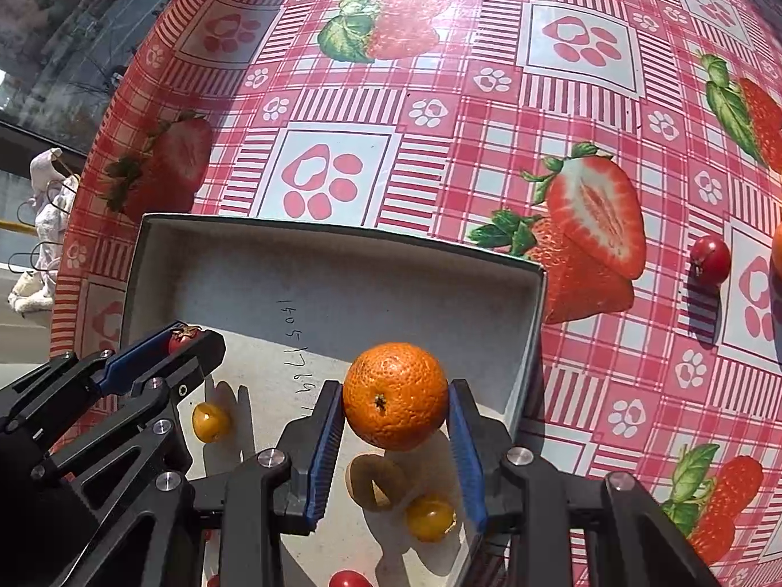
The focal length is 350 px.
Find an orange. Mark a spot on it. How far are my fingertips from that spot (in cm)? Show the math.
Where the fingertips would meet: pixel (396, 400), depth ~ 12.9 cm
Orange: pixel (394, 396), depth ~ 10.6 cm
Forward = object depth - fingertip depth = 10.6 - 12.9 = -2.3 cm
Right of the fingertips ~ -0.1 cm
Down from the fingertips ~ -0.8 cm
Straight-line distance = sqrt(forward**2 + right**2 + down**2) = sqrt((-2.3)**2 + (-0.1)**2 + (-0.8)**2) = 2.4 cm
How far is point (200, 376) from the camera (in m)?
0.137
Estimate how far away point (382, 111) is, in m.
0.169
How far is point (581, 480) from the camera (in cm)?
7.0
